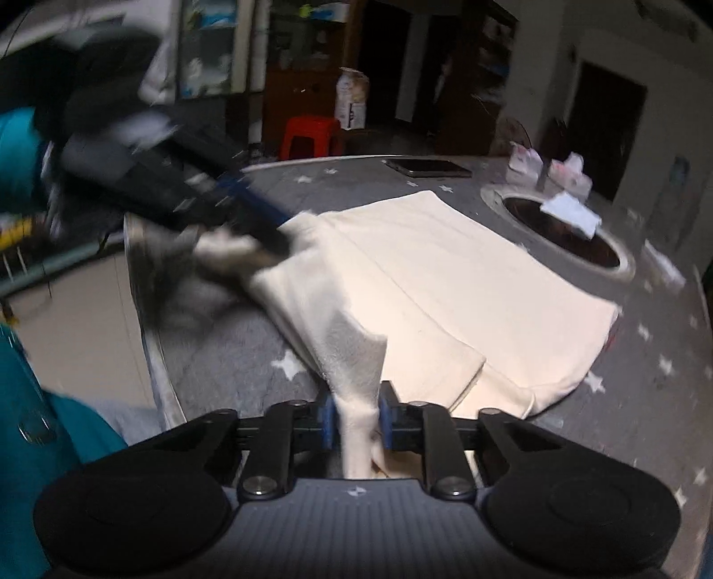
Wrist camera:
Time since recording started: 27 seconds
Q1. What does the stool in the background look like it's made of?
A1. It looks like it's made of plastic.

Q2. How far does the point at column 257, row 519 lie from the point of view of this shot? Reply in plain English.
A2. The depth at the point at column 257, row 519 is 4.7 cm.

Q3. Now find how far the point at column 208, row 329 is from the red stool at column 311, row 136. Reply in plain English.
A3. The distance of the red stool at column 311, row 136 from the point at column 208, row 329 is about 199.2 cm.

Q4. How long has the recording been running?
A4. It has been running for 27 seconds.

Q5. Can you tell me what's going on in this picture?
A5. Black grippers are handling a piece of cream fabric, possibly a garment, on a dark grey table with a white star pattern in a room.

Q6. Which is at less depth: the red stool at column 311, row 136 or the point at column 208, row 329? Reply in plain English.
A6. Depth-wise, of the red stool at column 311, row 136 and the point at column 208, row 329, the nearer is the point at column 208, row 329.

